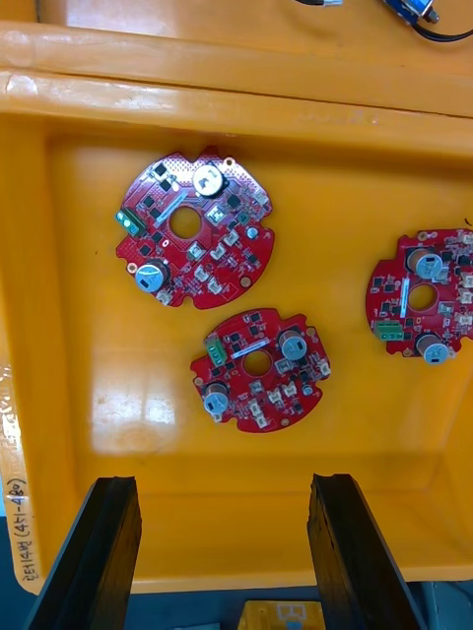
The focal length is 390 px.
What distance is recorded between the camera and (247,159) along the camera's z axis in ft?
0.725

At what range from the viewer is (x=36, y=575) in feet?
0.787

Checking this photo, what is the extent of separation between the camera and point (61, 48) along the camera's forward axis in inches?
5.62

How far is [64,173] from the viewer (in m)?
0.217

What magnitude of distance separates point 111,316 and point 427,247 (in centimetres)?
20.6

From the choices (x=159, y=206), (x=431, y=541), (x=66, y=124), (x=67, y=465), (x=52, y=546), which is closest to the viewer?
(x=66, y=124)

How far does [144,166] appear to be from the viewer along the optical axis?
8.64 inches

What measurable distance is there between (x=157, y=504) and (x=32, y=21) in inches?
12.60

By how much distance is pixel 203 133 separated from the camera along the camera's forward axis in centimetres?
16.4

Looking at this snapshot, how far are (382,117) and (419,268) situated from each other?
0.106 meters

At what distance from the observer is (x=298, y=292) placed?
256 mm

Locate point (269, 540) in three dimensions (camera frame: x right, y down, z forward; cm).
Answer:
(3.2, 17.5, 28.5)

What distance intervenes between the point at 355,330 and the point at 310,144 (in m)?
0.144

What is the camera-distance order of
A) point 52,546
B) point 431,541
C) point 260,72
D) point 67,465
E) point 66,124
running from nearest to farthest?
1. point 260,72
2. point 66,124
3. point 52,546
4. point 67,465
5. point 431,541

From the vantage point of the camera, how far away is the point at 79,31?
0.465ft

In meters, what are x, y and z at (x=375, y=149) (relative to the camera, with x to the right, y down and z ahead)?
(0.066, -0.069, 0.170)

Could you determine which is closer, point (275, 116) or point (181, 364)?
point (275, 116)

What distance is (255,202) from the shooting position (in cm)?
22.1

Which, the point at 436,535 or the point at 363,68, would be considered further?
the point at 436,535

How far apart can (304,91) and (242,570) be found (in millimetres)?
291

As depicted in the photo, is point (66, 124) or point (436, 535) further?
point (436, 535)

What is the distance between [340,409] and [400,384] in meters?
0.049

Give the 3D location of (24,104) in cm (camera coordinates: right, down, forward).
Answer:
(-7.9, -7.8, 14.8)
